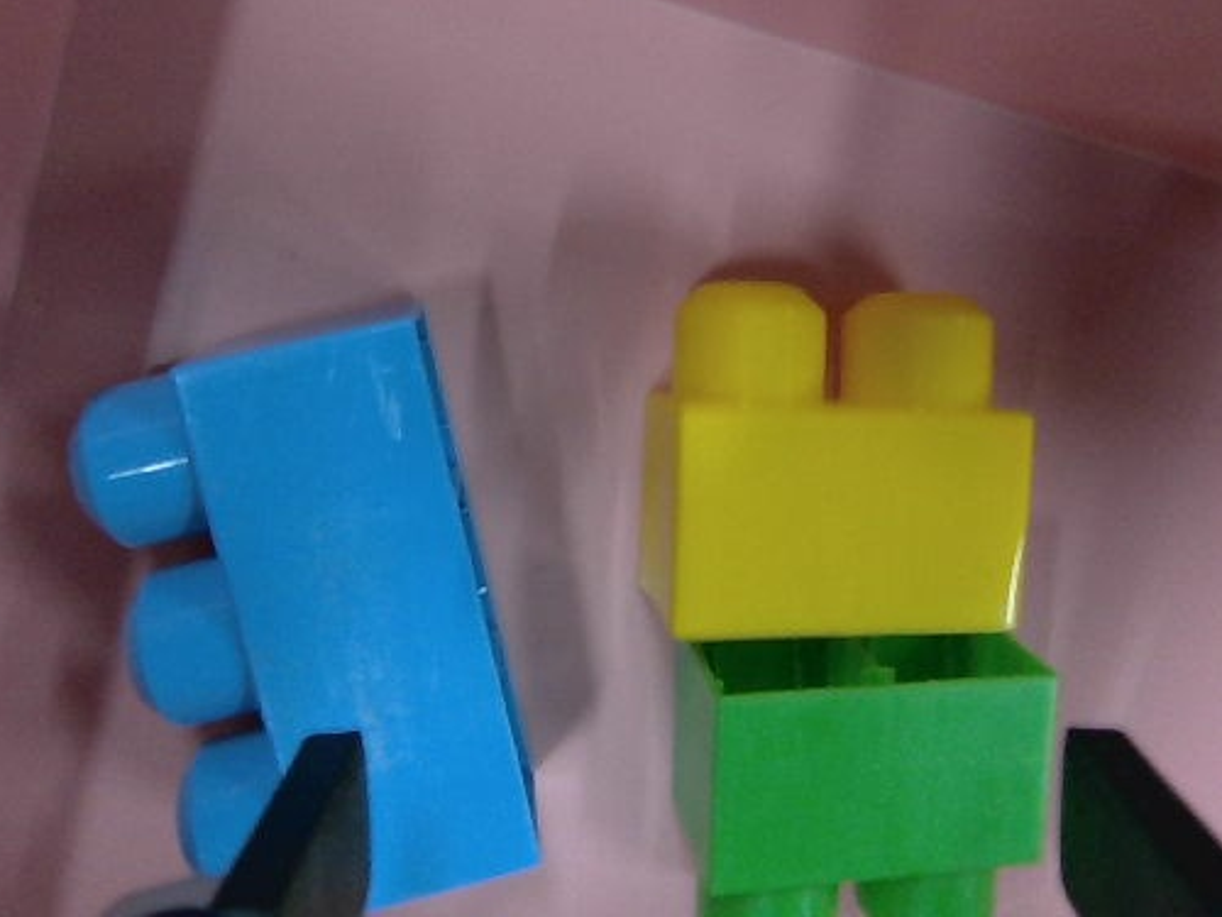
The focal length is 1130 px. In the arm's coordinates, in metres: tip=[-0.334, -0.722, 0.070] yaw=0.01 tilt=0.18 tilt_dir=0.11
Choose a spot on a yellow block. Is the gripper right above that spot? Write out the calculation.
Yellow block: at (861, 512)
Where the gripper would land: (646, 611)
Gap right in the picture ~ 0.035 m
Gap up in the picture ~ 0.022 m
Picture right, in the arm's axes = (cos(yaw), sin(yaw)) = (cos(0.01), sin(0.01)) = (1.000, 0.010)
Picture up, in the arm's axes = (-sin(yaw), cos(yaw)) = (-0.010, 1.000)
Move = gap right * picture right + gap up * picture up = 0.035 * (1.000, 0.010) + 0.022 * (-0.010, 1.000) = (0.035, 0.022) m
New position = tip + move = (-0.334, -0.722) + (0.035, 0.022) = (-0.299, -0.700) m
Length of the move = sqrt(0.035**2 + 0.022**2) = 0.041 m
Lined up (within 0.02 m)? 0.041 >= 0.02, so no
